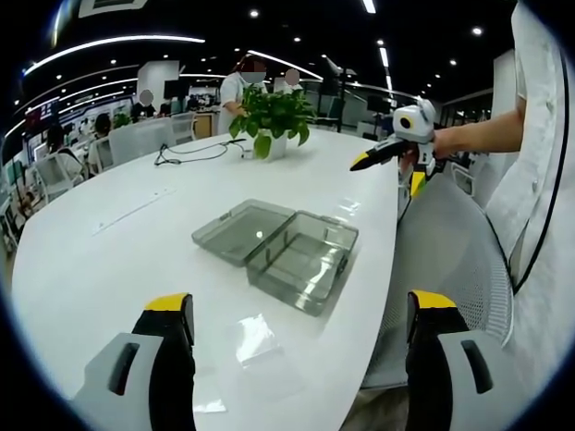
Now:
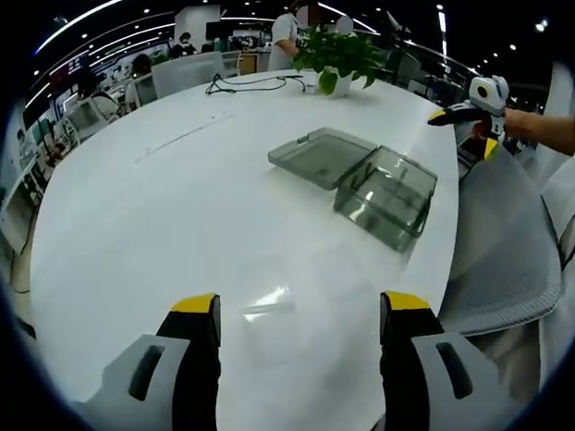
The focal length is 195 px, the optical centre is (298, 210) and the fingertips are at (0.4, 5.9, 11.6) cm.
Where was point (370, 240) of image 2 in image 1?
[285, 308]
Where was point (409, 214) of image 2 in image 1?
[324, 278]
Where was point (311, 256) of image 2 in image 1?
[225, 332]
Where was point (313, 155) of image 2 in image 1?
[233, 232]
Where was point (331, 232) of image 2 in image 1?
[245, 306]
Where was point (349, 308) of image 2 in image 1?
[264, 373]
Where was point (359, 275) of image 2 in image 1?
[272, 344]
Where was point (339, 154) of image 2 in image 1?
[259, 227]
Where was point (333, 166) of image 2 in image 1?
[247, 242]
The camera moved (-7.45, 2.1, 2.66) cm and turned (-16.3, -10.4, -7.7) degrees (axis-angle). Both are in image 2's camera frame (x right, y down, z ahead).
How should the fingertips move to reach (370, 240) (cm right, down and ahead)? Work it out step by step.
Same point in image 1: (285, 308)
Lens distortion: too large to triangulate
Estimated depth: about 22.6 cm
Right of the camera: about 8.9 cm
Down from the camera: about 3.7 cm
From the fingertips = (right, down, depth) - fingertips = (8.9, 3.7, 22.6) - (0.4, 5.9, 11.6) = (8.5, -2.2, 11.0) cm
Between the fingers? no
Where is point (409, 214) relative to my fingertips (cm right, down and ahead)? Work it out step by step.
Same point in image 1: (324, 278)
Lens distortion: too large to triangulate
Estimated depth: about 26.1 cm
Right of the camera: about 16.8 cm
Down from the camera: about 0.6 cm
From the fingertips = (right, down, depth) - fingertips = (16.8, 0.6, 26.1) - (0.4, 5.9, 11.6) = (16.4, -5.3, 14.5) cm
Between the fingers? no
